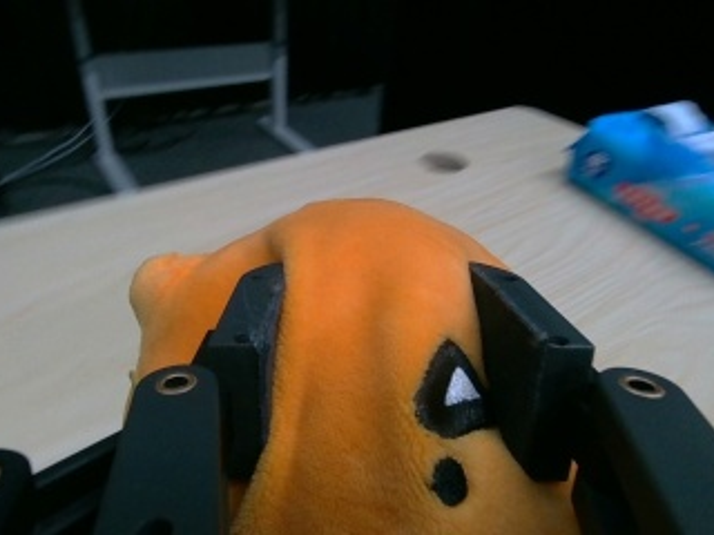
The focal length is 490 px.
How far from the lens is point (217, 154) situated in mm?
2016

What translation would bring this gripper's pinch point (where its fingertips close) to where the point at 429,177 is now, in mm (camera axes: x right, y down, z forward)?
(69, -100, 384)

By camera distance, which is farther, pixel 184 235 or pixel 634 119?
pixel 634 119

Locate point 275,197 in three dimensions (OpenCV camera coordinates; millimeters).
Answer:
(-74, -64, 437)

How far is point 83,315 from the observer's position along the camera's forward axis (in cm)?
29.9

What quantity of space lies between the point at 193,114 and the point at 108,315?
7.271ft

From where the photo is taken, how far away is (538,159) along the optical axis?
1.835ft

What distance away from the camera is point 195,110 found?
7.474ft

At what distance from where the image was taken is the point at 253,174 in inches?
18.34

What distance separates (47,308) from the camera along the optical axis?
30.0cm

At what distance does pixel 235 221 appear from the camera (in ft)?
1.31

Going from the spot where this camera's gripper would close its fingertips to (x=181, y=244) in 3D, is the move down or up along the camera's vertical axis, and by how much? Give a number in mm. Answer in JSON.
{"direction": "up", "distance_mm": 26}

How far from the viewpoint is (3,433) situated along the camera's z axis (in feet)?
0.76

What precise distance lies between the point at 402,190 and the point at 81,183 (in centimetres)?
168.7

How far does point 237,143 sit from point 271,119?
8.67 inches

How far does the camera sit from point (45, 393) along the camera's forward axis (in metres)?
0.25

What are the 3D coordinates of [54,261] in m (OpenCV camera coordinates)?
(-0.217, -0.004, 0.337)

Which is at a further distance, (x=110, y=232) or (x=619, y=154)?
(x=619, y=154)

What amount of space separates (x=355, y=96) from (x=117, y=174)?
1.45 meters

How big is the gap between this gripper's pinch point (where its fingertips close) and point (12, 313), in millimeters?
287

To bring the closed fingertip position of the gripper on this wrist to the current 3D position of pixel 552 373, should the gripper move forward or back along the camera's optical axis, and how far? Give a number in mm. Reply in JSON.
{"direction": "back", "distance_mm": 44}

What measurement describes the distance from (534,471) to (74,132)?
2.34 m

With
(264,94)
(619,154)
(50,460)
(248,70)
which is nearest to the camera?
(50,460)

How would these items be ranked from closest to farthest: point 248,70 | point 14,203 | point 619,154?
point 619,154
point 14,203
point 248,70

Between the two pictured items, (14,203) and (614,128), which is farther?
(14,203)

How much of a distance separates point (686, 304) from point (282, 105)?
2.02m

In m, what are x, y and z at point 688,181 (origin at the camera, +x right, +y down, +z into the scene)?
(0.271, -0.071, 0.408)
